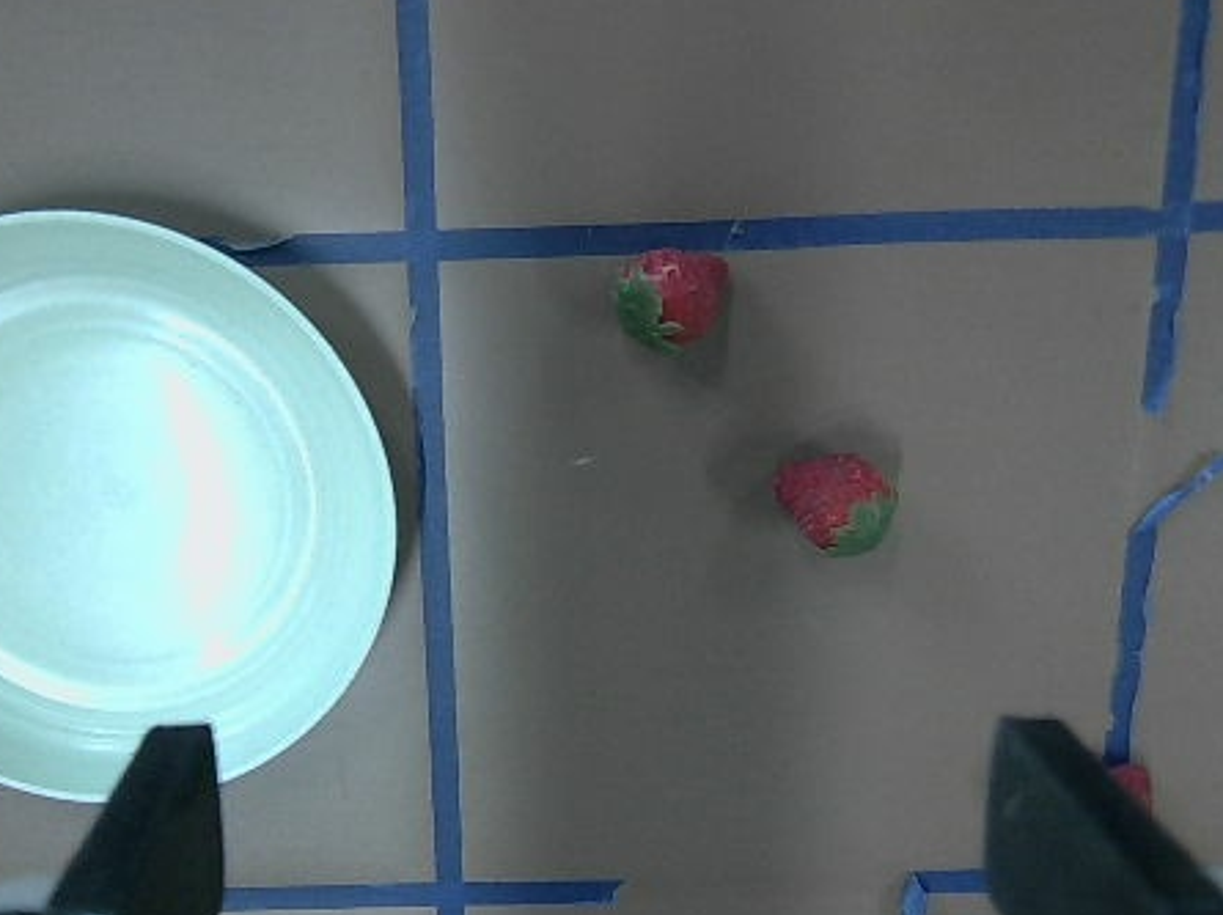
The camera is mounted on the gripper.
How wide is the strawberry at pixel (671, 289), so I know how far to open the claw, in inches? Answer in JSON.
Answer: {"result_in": 1.3}
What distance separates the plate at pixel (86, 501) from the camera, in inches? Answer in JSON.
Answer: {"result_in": 16.8}
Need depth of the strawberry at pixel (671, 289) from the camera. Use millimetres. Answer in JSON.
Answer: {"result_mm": 379}
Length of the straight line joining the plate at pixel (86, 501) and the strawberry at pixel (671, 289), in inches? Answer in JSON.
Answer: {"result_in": 8.0}
